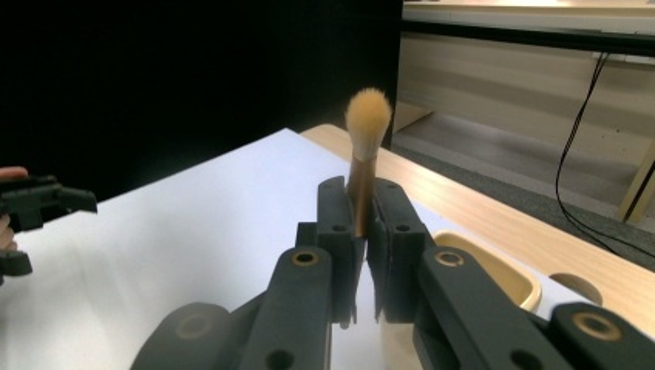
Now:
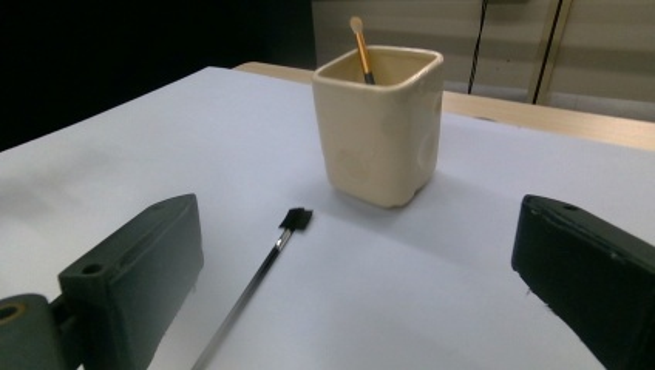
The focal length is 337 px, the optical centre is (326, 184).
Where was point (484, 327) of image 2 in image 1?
out of view
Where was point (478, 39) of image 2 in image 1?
[584, 103]
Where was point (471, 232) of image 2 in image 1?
out of view
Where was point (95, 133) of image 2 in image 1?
[173, 204]
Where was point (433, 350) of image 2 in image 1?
out of view
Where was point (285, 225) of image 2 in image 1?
out of view
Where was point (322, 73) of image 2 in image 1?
hidden
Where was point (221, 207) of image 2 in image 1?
hidden
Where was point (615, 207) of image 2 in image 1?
out of view
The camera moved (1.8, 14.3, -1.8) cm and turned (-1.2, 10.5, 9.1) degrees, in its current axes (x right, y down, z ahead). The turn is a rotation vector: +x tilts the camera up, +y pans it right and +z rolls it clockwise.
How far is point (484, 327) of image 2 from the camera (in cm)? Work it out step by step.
In image 1: out of view, so can't triangulate
Depth by eye ≈ 19.7 cm
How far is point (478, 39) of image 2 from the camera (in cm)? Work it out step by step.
In image 1: (584, 103)
Lens distortion: small
Corrected for the turn = (584, 103) rotated by (1.2, -10.5, -9.1) degrees = (484, 73)
Disparity in y = 73 - 39 = 34 px
Pixels from centre = 73 - 184 = -111 px
Depth = (focal length · move down - pixels from centre · move ahead) / disparity = (337 · 14.3 - (-111) · (-1.8)) / 34 = (4819.1 - 199.8) / 34 = 4619.3 / 34 = 135.9 cm
